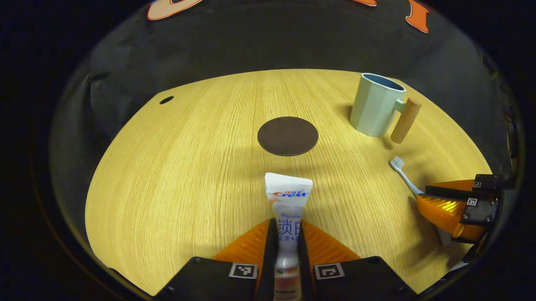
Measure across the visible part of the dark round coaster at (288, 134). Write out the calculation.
Real span ≈ 8.5 cm
Edges: (257, 136), (318, 136)
Span in the image = 318 − 257 = 61 px
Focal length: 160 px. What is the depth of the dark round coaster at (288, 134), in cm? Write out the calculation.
Distance = focal length × real span ÷ span in the image = 160 × 8.5 ÷ 61 = 22.3 cm
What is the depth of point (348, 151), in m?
0.198
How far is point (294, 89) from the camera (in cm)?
33.0
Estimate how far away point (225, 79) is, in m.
0.418
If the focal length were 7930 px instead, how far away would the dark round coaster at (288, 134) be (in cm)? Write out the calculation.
Distance = focal length × real span ÷ span in the image = 7930 × 8.5 ÷ 61 = 1105.0 cm
